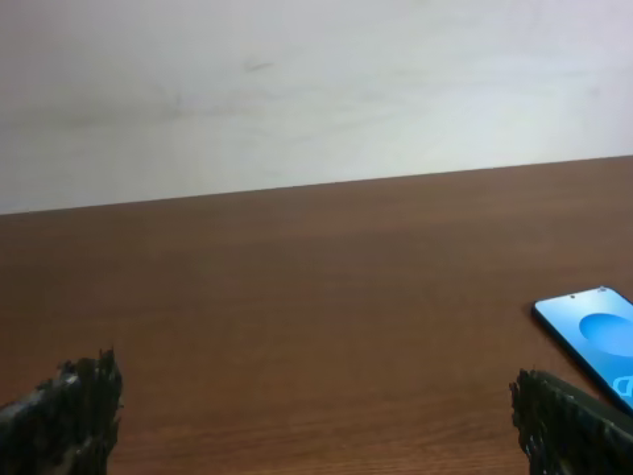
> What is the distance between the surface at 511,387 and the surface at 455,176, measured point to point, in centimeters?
37.8 cm
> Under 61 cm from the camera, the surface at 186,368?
yes
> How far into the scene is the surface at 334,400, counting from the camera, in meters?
0.296 m
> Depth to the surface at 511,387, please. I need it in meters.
0.291 m
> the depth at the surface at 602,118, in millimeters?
590 mm
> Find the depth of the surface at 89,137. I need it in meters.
0.589 m
